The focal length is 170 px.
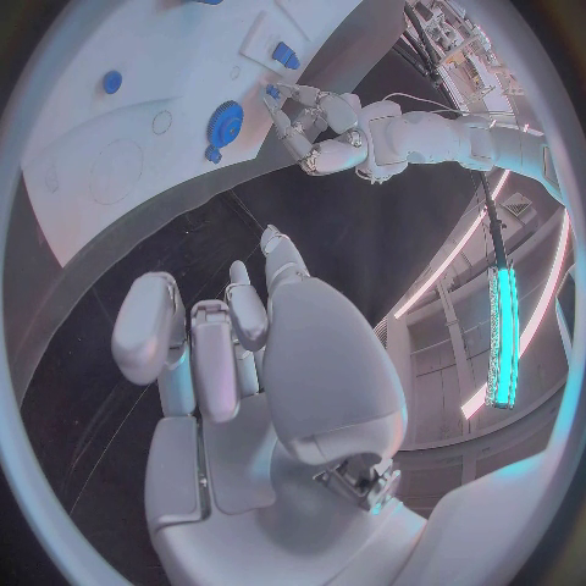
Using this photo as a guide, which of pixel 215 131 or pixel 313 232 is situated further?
pixel 313 232

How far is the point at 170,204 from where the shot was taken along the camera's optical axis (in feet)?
0.686

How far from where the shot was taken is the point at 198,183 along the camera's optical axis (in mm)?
238

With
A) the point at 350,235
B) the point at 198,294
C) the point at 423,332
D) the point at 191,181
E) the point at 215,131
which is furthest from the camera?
the point at 423,332

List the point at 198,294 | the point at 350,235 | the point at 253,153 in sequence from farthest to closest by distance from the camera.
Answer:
1. the point at 350,235
2. the point at 198,294
3. the point at 253,153

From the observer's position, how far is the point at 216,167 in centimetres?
24.9

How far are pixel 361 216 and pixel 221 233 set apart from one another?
0.731 metres

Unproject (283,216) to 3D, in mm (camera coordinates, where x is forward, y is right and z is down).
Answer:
(872, -19, -333)

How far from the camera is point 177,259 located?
63.0 cm

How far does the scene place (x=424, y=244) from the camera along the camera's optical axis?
751mm

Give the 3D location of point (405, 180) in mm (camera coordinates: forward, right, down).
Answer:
(637, 606, -459)

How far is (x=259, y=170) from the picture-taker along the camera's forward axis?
1.354 ft

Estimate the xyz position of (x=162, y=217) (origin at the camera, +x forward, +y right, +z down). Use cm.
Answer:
(21.3, -20.3, -9.7)

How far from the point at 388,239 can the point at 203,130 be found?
0.932 metres

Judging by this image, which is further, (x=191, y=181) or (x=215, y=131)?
(x=191, y=181)

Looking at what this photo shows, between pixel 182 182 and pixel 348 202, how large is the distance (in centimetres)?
76.9

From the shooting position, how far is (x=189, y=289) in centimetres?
64.9

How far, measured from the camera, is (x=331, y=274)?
0.964 metres

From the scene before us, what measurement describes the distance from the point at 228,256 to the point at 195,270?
0.176m

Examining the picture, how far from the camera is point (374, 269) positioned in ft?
2.968

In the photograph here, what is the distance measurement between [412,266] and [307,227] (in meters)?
0.677

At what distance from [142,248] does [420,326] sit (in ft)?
10.991

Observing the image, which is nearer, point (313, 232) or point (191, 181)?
point (191, 181)
